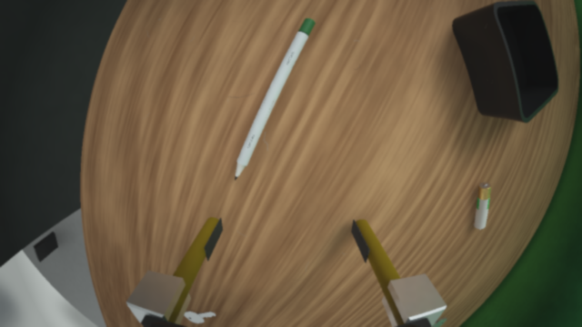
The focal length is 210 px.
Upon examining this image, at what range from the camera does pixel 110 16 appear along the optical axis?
0.997ft

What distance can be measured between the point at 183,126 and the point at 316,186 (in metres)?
0.106

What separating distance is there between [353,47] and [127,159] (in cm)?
19.7

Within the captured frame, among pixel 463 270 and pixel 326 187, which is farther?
pixel 463 270

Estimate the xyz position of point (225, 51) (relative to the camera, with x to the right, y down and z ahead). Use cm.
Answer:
(-4.4, -7.6, 12.6)

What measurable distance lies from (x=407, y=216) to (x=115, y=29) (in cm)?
30.4

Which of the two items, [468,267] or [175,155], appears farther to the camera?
[468,267]

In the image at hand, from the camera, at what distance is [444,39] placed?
0.121 m

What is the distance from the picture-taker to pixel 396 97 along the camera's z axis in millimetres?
135

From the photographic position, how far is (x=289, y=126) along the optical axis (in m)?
0.141

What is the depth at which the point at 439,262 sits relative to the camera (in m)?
0.180

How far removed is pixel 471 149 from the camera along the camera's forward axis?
0.146m

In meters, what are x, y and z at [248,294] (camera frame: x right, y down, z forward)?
(-0.042, 0.132, 0.184)

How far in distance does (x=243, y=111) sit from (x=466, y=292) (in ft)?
1.285

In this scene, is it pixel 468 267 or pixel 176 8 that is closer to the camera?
pixel 176 8

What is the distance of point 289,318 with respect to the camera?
196mm

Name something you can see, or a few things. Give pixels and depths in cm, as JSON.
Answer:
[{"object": "pen", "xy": [273, 94], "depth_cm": 12.7}, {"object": "tray", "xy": [497, 64], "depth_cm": 9.1}, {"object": "battery", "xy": [482, 204], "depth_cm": 15.0}, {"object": "key", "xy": [198, 316], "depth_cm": 19.4}]

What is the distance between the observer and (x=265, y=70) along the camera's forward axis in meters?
0.130
